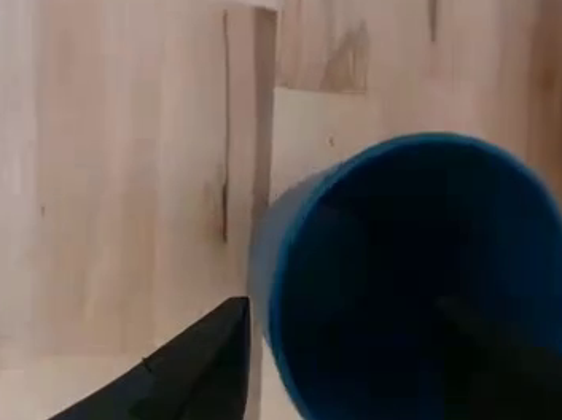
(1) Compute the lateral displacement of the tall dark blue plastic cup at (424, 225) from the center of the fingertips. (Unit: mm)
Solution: right: 34 millimeters
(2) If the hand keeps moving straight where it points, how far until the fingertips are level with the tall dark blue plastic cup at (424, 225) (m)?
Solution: around 0.070 meters
